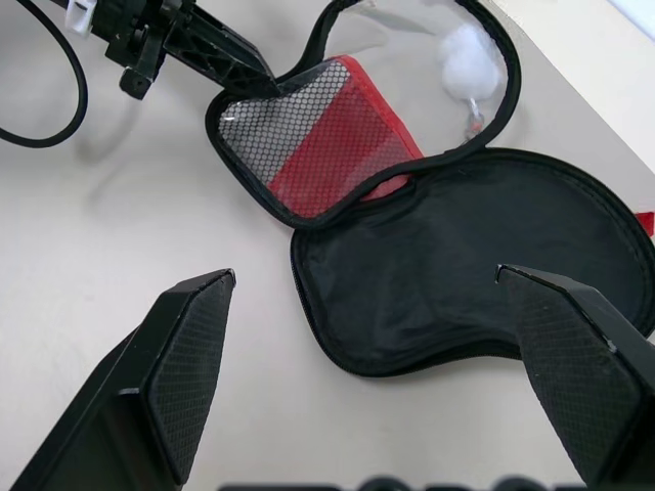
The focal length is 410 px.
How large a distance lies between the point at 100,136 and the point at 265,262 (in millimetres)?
142

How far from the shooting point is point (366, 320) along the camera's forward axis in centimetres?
23.1

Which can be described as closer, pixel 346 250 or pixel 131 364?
pixel 131 364

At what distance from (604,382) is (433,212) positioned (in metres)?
0.212

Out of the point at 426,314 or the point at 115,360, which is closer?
the point at 115,360

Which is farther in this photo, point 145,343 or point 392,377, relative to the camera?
point 392,377

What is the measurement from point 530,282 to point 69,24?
0.234 metres

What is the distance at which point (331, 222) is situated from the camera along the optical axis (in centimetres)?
25.1

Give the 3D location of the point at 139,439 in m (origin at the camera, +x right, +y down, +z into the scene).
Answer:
(-0.028, 0.030, 0.063)

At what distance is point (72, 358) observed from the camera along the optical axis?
212mm

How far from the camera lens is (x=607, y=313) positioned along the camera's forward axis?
71 millimetres

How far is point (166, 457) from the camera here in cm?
6.6

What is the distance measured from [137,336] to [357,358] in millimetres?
168

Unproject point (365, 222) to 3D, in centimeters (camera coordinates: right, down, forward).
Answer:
(2.8, -1.5, 26.1)

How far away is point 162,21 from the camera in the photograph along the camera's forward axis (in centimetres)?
20.0

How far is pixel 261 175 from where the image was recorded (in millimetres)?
257

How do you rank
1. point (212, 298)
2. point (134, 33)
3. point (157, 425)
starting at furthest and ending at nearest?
point (134, 33), point (212, 298), point (157, 425)

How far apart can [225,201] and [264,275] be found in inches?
2.37

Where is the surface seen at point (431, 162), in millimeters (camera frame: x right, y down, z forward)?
(74, -56, 273)

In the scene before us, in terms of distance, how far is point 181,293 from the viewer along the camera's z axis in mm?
80

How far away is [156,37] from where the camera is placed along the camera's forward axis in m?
0.203

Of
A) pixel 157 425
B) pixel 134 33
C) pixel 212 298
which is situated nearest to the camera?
pixel 157 425
